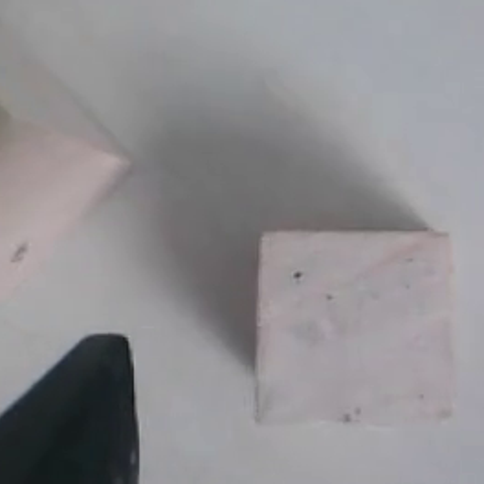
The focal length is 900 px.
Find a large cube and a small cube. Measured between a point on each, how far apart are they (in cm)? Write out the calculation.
Large cube: at (2, 164), depth ~ 16.3 cm
Small cube: at (352, 305), depth ~ 18.2 cm
Offset across the image ~ 7.0 cm
Depth offset = 18.2 - 16.3 = 1.9 cm
Straight-line distance = sqrt(offset across the image**2 + depth offset**2) = sqrt(7.0**2 + 1.9**2) = 7.3 cm
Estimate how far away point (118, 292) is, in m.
0.226
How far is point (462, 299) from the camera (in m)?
0.220
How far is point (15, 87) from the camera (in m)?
0.177
